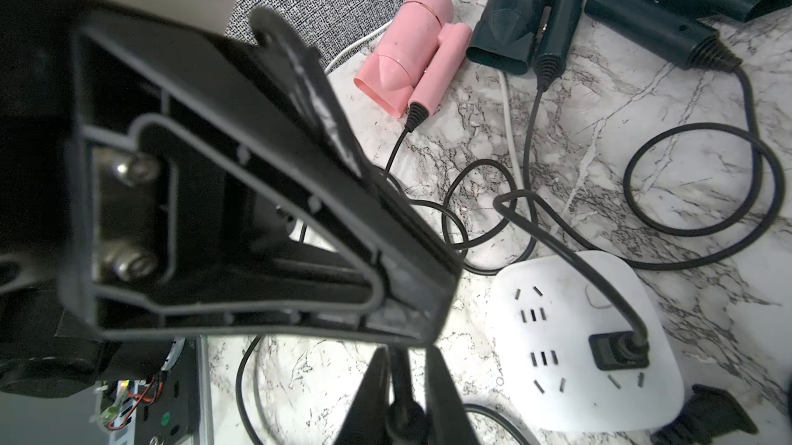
(1) In this picture, the black plug at 713,414 is left of the gripper or right? Return JSON.
Solution: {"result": "right"}
(2) how much left or right till im lined up with the pink blow dryer at 406,74
Answer in inches. Return JSON. Positive means right.
Solution: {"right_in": -0.2}
(3) Which way, up or down in its own camera frame, should the end effector shift to point directly at the pink blow dryer at 406,74? Return JSON.
Solution: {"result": "up"}
(4) Please report the left/right offset of the white socket block at 549,309 from the gripper. Answer in inches. Return JSON. Use signs: + is right.
Solution: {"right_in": 3.8}
(5) How deep is the black plug at 713,414 relative to the fingertips, in the gripper's pointing direction (inches)? Return JSON.
Solution: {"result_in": 1.3}
